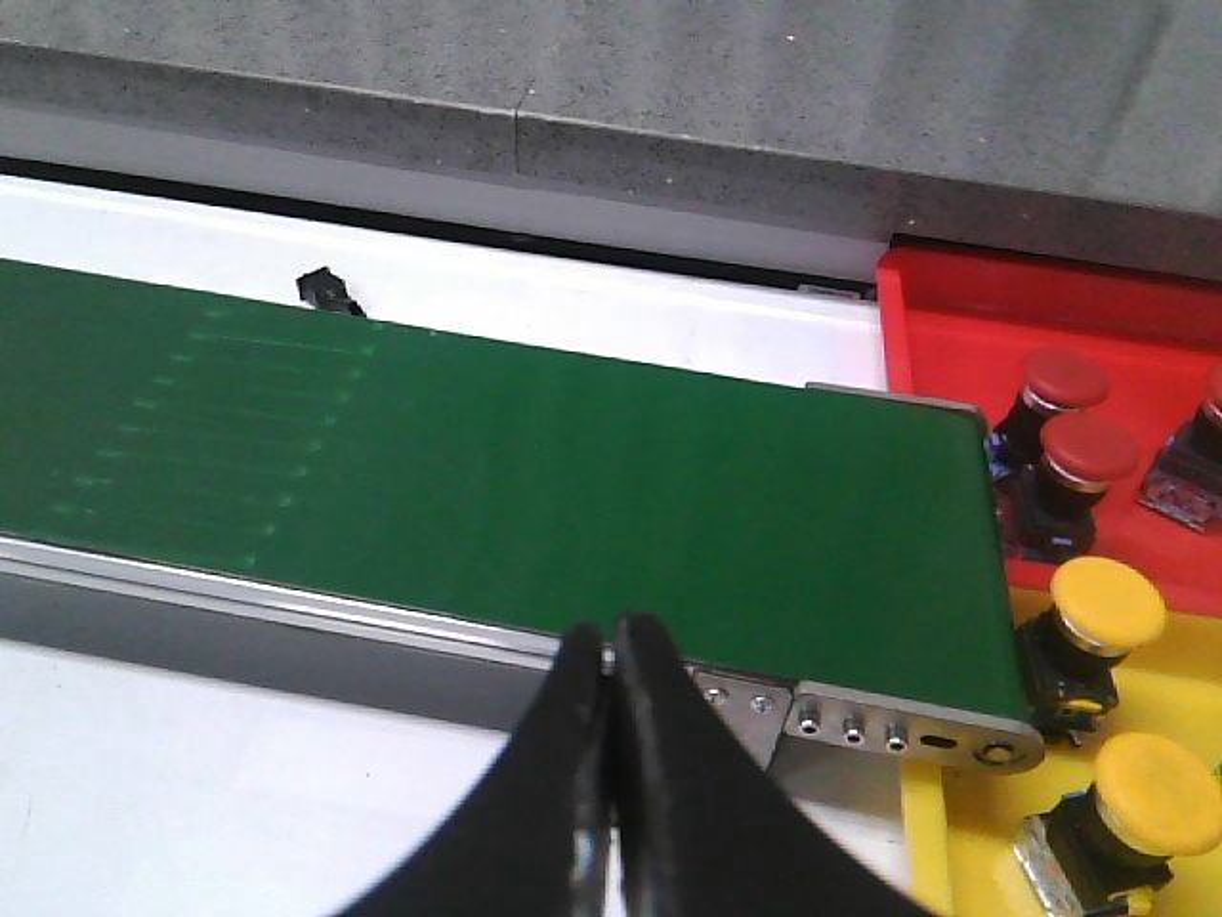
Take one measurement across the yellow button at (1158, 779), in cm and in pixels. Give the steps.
Actual size ≈ 3.5 cm
Opposite edges: (1158, 736), (1158, 854)
Size in pixels = 854 - 736 = 118 px
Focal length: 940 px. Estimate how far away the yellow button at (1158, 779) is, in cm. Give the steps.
Distance from the camera = focal length · actual size / size in pixels = 940 · 3.5 / 118 = 27.9 cm
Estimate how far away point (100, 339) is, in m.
0.406
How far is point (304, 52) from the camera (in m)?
0.559
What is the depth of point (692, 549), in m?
0.345
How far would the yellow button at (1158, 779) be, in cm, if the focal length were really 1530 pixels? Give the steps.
Distance from the camera = focal length · actual size / size in pixels = 1530 · 3.5 / 118 = 45.4 cm
